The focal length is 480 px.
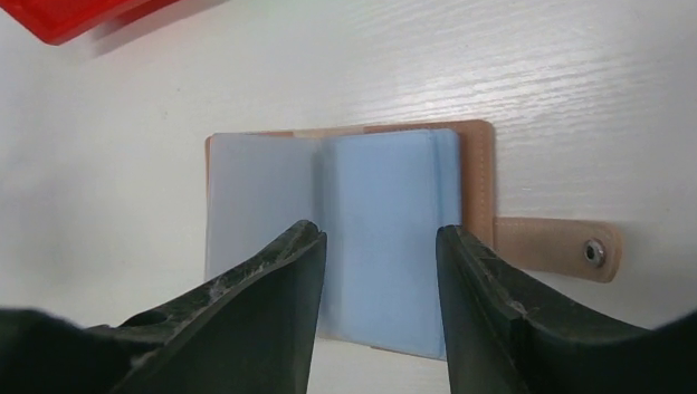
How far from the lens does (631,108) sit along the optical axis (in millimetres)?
169

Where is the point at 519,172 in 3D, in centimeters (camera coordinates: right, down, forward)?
(7.0, -1.0, 19.1)

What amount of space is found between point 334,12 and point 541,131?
0.114m

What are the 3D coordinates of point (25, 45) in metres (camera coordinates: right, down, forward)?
(-0.236, -0.112, 0.366)

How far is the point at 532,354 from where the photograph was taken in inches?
2.37

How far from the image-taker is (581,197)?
180 mm

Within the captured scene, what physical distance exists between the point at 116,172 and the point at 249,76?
0.408 ft

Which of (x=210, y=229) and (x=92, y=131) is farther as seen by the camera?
(x=92, y=131)

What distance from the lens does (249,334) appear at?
0.261ft

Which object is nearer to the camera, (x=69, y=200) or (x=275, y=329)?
(x=275, y=329)

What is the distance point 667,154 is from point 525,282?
11.1cm

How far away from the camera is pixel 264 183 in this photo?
0.238m

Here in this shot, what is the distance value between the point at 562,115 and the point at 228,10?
0.185m

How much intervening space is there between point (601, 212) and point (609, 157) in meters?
0.021

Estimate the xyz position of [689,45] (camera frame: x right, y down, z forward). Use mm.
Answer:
(121, -54, 158)

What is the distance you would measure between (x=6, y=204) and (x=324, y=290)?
0.300 meters

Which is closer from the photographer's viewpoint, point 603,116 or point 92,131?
point 603,116

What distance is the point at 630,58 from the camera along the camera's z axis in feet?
0.549

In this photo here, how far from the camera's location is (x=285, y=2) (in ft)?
0.805

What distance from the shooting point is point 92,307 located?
13.63 inches

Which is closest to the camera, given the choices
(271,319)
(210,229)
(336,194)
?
(271,319)

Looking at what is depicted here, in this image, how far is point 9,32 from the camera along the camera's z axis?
0.376 metres

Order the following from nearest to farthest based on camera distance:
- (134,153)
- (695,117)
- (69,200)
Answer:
(695,117) < (134,153) < (69,200)
